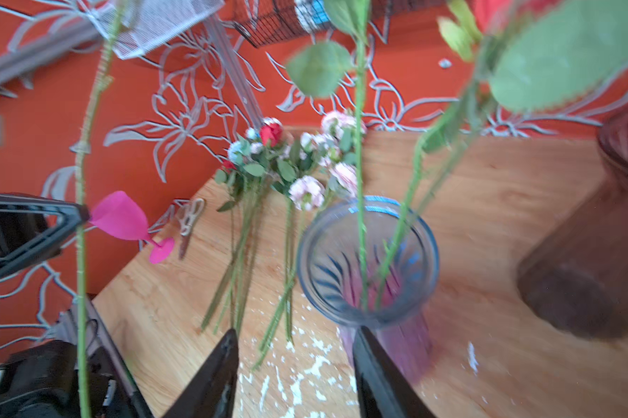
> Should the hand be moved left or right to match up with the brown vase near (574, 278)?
right
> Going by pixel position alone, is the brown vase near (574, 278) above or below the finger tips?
above
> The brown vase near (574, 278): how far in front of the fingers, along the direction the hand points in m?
0.117 m
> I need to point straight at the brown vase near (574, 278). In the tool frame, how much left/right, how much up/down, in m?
right: 0.270 m; down: 0.076 m
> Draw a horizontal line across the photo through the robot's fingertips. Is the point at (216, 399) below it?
yes
